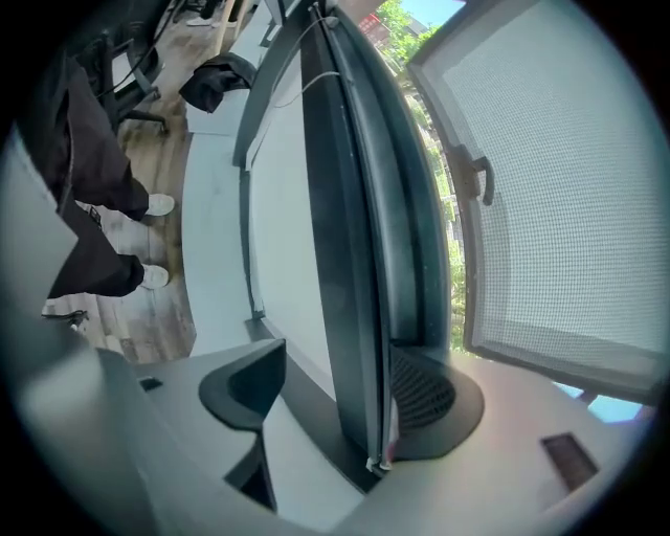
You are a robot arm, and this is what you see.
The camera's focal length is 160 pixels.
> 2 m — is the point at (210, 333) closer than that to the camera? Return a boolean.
true
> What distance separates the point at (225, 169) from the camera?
~0.719 m
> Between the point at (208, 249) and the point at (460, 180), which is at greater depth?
the point at (208, 249)
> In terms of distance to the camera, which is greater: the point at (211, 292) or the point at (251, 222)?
the point at (251, 222)
